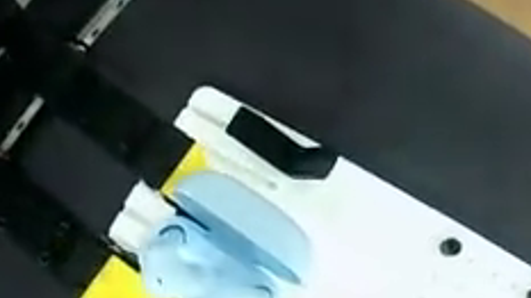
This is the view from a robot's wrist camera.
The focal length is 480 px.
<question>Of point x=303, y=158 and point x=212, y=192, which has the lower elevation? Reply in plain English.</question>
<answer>It's point x=303, y=158.</answer>
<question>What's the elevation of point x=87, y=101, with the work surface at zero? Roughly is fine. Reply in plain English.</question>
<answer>It's 15cm up.</answer>
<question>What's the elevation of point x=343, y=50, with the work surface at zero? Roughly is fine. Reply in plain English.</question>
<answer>Its height is 0cm.</answer>
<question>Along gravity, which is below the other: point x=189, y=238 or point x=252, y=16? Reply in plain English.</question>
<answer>It's point x=252, y=16.</answer>
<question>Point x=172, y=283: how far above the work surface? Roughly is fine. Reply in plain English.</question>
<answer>It's 16cm up.</answer>
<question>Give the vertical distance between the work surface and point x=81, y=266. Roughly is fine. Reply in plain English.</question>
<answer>Its height is 15cm.</answer>
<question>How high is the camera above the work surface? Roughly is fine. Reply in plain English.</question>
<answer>It's 30cm up.</answer>
